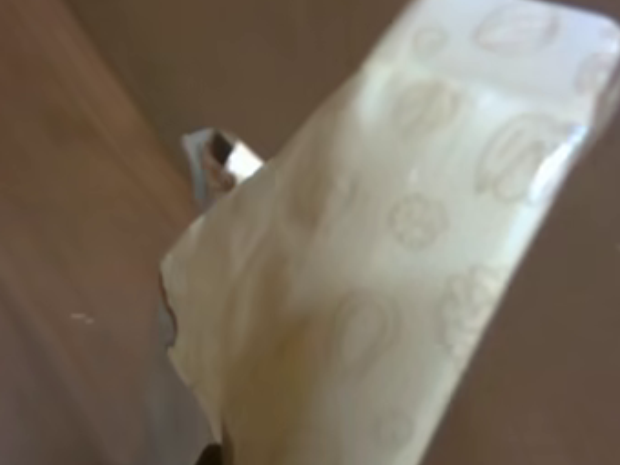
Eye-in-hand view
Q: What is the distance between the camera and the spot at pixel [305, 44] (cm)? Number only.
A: 37.0
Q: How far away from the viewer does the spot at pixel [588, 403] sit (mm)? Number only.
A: 309
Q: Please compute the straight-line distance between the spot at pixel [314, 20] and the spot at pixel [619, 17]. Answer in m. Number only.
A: 0.166
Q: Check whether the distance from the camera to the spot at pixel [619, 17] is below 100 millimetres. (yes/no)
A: No.
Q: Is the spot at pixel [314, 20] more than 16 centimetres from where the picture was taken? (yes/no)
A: Yes.
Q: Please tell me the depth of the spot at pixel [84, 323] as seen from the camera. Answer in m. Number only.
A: 0.347
